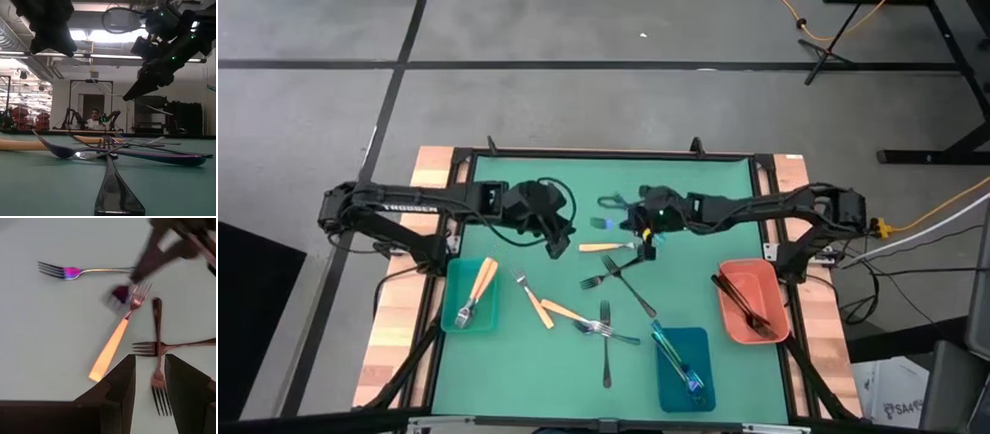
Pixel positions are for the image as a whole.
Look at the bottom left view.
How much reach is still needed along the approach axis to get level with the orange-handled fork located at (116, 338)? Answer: 18.6 cm.
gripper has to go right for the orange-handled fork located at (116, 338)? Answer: no
